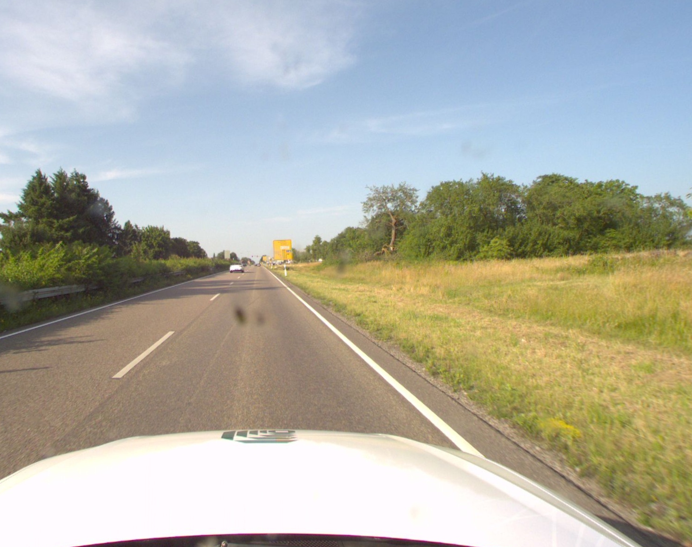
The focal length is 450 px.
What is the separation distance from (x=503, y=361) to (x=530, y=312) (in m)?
6.03

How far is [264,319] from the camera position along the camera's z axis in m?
11.6

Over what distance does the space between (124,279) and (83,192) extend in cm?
5776

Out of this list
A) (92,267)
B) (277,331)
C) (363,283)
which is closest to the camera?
(277,331)

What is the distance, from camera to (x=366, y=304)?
15409 millimetres

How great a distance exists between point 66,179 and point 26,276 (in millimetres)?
64967

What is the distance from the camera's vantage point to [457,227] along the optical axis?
43044mm

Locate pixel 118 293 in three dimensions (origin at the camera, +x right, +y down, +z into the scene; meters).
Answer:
(-10.04, 0.90, 18.31)

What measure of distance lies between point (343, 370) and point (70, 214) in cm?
6751

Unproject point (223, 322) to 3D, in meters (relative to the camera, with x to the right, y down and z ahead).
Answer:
(-3.12, 1.21, 10.91)

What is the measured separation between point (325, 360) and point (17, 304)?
971 centimetres

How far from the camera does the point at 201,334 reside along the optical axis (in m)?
9.12

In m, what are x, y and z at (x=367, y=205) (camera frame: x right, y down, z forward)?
(2.22, -9.02, 62.26)

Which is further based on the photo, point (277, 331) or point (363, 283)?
point (363, 283)

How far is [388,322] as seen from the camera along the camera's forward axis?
1118cm

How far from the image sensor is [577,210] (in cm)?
4672

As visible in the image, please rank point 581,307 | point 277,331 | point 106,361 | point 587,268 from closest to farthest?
point 106,361 → point 277,331 → point 581,307 → point 587,268

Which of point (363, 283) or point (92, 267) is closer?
point (92, 267)

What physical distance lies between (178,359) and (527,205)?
164ft

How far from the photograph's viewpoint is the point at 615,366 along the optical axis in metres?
7.34

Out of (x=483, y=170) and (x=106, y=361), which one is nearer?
(x=106, y=361)

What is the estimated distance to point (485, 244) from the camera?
4368 cm

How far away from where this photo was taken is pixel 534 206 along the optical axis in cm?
5078
